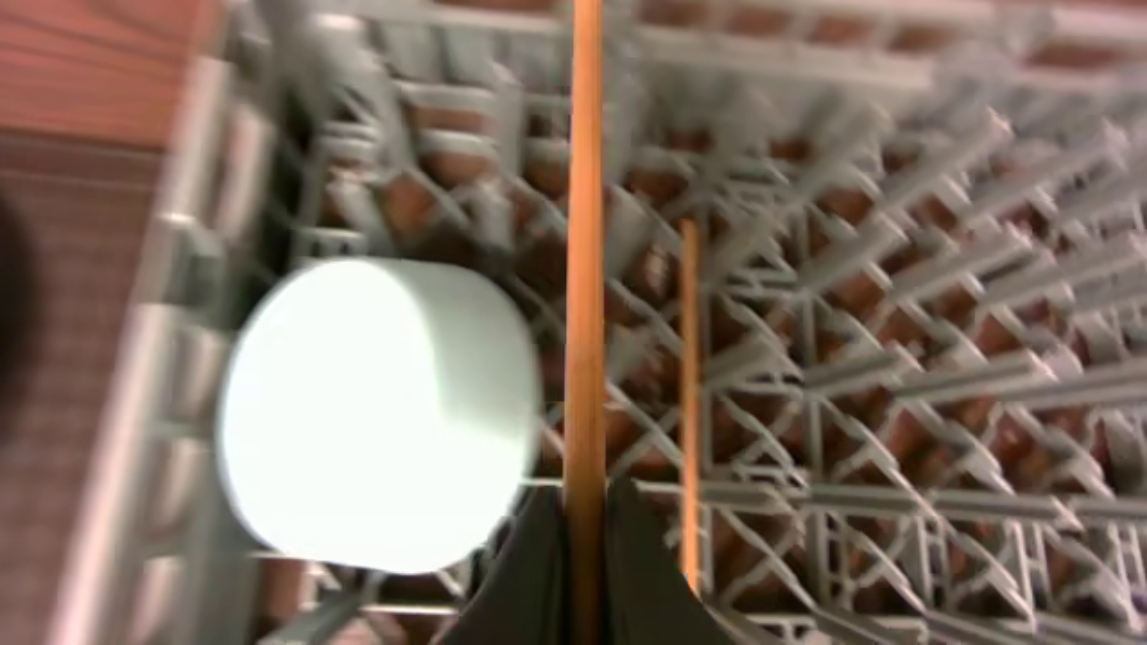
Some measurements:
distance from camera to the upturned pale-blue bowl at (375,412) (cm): 16.8
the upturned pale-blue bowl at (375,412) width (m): 0.113
